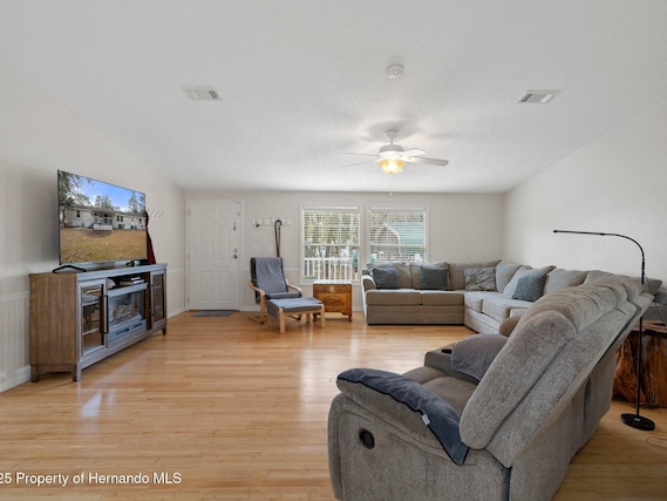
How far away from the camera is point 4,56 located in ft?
8.16

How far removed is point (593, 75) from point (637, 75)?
1.12ft

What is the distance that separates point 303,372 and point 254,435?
3.54 ft

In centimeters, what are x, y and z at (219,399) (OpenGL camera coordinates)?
(-86, -113, -256)

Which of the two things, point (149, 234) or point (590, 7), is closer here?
point (590, 7)

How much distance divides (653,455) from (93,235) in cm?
463

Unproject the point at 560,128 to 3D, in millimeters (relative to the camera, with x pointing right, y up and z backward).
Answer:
(2416, 1292, -3466)

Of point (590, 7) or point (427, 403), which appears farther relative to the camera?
point (590, 7)

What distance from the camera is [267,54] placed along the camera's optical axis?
91.9 inches

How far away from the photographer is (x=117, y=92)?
2913 millimetres

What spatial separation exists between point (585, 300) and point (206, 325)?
16.2 feet

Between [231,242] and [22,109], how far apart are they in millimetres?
3733

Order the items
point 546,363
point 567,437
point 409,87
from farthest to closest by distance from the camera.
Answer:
point 409,87 > point 567,437 > point 546,363

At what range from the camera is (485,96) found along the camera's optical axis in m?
2.82

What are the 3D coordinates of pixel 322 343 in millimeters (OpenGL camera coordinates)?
(-124, -1140, -4107)

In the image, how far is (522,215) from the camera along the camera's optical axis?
5.63 metres

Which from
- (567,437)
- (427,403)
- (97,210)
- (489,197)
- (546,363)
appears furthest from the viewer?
(489,197)

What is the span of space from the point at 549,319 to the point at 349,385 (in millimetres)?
749

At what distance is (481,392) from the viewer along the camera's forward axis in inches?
40.4

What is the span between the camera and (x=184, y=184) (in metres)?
5.92

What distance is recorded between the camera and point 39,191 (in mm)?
3070

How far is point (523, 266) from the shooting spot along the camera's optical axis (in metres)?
5.17
